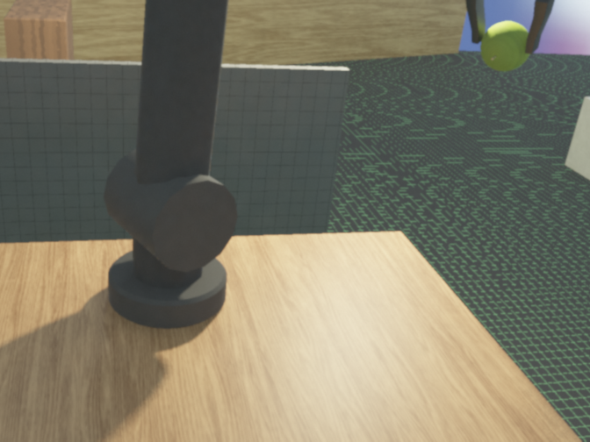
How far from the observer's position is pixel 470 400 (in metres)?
0.658

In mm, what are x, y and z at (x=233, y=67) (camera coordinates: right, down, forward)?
(-104, -258, 1136)

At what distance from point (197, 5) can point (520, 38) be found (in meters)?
0.532

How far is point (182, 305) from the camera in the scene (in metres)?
0.696

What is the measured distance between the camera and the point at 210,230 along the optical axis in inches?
27.19

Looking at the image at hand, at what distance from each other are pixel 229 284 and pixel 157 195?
187mm

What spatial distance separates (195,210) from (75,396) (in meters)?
0.206

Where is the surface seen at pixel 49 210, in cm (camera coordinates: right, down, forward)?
(-42.7, -1.8, 116.2)

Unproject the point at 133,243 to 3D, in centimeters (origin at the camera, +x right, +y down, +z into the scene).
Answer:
(-17.2, 2.4, 71.7)

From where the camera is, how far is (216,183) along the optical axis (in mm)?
672

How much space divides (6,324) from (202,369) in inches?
8.35

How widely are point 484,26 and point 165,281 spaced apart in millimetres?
599

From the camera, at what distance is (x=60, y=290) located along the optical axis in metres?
0.751

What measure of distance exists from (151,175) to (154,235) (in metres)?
0.061

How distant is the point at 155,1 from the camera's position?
0.604 metres

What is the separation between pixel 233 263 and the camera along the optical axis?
0.847 metres

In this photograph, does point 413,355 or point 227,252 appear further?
point 227,252

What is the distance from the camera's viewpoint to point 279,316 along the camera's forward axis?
0.752 metres

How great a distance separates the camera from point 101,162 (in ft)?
3.768
